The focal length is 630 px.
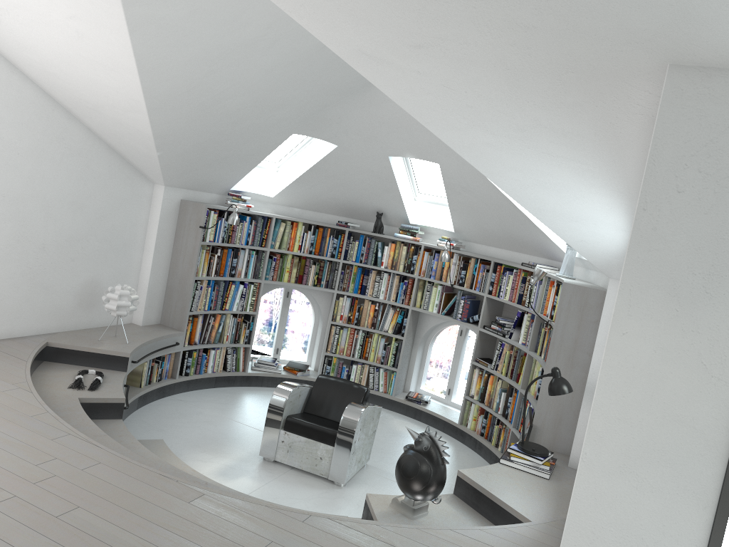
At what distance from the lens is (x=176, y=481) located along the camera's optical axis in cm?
343

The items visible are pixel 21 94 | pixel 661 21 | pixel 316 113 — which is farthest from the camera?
pixel 316 113

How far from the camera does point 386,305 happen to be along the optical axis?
7.92 meters

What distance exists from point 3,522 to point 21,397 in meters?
1.55

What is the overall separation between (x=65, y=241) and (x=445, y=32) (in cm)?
423

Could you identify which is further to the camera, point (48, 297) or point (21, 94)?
point (48, 297)

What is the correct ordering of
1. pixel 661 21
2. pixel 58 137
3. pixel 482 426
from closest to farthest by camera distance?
pixel 661 21, pixel 58 137, pixel 482 426

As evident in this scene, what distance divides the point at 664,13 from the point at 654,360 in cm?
134

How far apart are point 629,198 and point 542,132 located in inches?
28.5

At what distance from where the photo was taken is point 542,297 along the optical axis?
6056 millimetres

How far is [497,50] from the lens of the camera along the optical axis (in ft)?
9.26

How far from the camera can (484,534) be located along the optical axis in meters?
3.50

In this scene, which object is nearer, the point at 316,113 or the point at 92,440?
the point at 92,440

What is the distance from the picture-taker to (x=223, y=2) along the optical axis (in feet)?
12.6

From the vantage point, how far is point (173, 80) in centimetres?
452

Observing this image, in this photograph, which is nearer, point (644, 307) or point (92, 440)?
point (644, 307)

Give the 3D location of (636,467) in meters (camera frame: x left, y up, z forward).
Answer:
(-1.11, -0.87, 2.58)

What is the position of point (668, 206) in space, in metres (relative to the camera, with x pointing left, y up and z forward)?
(-1.22, 0.19, 2.54)

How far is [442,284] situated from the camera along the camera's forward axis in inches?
296

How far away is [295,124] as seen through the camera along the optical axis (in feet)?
19.8

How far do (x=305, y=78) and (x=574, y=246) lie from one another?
99.3 inches

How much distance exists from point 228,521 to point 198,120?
131 inches

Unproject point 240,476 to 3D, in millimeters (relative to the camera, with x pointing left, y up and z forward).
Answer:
(1016, -1811, 5160)
